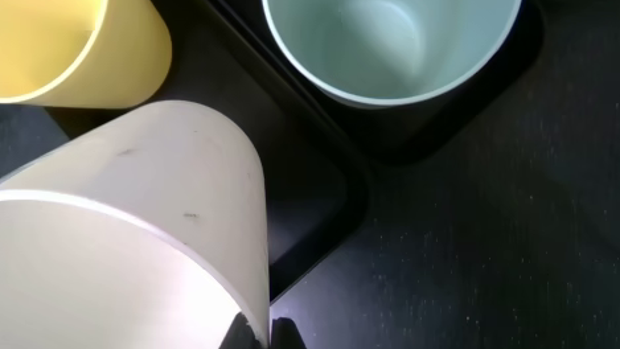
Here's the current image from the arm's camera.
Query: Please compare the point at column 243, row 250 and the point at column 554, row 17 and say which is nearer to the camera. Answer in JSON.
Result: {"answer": "point at column 243, row 250"}
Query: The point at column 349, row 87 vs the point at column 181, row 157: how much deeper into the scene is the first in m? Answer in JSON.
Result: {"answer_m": 0.120}
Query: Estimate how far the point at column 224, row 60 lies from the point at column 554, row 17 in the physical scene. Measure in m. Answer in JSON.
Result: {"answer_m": 0.158}
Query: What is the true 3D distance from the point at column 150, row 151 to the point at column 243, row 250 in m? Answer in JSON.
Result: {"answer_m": 0.031}
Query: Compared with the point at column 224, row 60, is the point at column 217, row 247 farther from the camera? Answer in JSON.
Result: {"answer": false}
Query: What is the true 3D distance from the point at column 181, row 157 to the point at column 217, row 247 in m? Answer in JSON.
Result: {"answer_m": 0.030}
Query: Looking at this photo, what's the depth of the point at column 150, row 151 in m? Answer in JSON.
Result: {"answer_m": 0.093}
